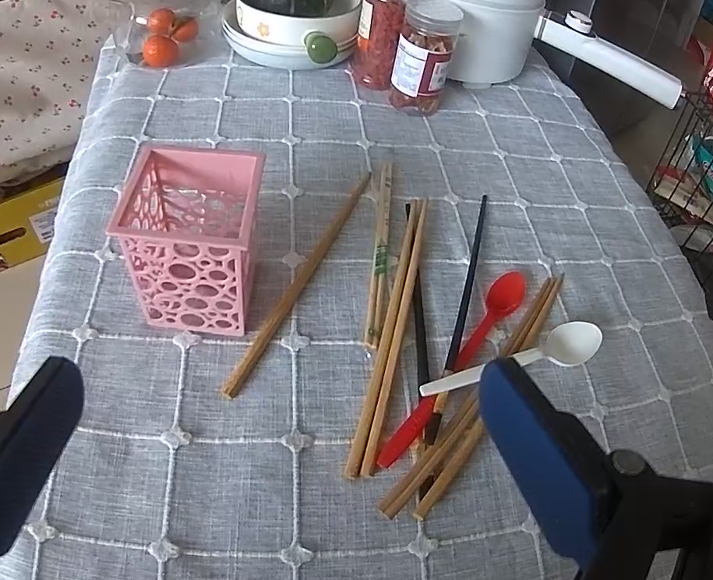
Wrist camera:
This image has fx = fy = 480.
Q1. Do you see a grey checked tablecloth anywhere? Answer yes or no.
A1. yes

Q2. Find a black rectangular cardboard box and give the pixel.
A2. no black rectangular cardboard box visible

Q3. Is a red spoon visible? Answer yes or no.
A3. yes

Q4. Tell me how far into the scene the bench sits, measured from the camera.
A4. not found

